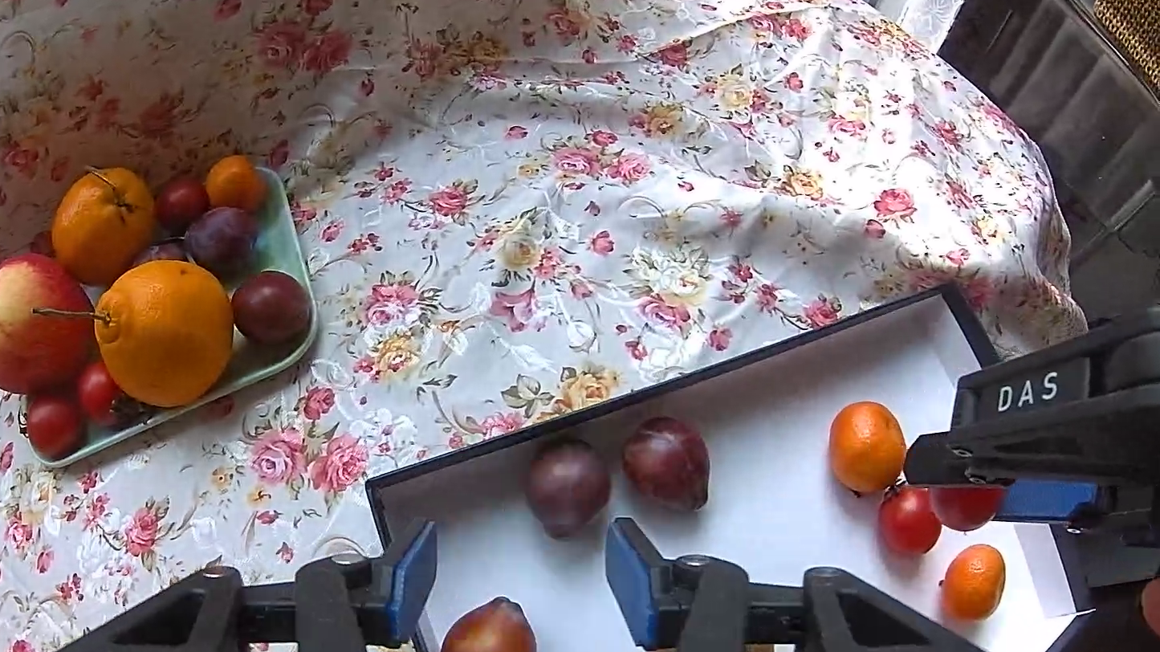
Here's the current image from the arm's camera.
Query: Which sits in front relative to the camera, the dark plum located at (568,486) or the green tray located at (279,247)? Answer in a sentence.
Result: In the comparison between the dark plum located at (568,486) and the green tray located at (279,247), the closer to the camera is the dark plum.
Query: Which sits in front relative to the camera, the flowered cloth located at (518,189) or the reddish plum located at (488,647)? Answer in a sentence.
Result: In the comparison between the flowered cloth located at (518,189) and the reddish plum located at (488,647), the closer to the camera is the reddish plum.
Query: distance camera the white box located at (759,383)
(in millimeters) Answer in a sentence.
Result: The distance between the lens and the white box located at (759,383) is 274 mm.
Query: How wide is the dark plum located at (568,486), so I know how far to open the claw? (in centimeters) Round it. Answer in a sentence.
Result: Width-wise, the dark plum located at (568,486) comes in at 3 cm.
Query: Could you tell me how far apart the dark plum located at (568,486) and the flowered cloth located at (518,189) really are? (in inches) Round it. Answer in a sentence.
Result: From the dark plum located at (568,486) to the flowered cloth located at (518,189) it is 7 in.
